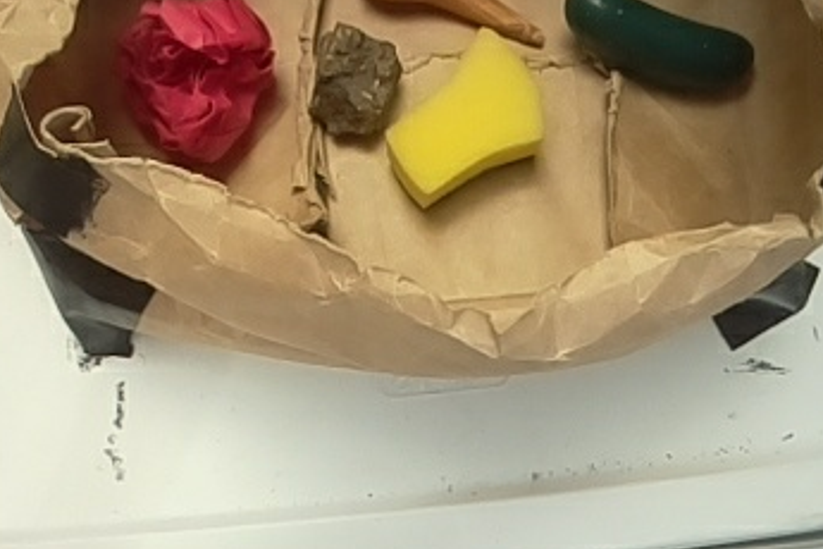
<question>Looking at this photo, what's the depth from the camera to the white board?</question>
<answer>Around 28.0 cm.</answer>
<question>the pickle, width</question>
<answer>Around 2.5 cm.</answer>
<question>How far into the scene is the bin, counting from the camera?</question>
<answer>Around 16.0 cm.</answer>
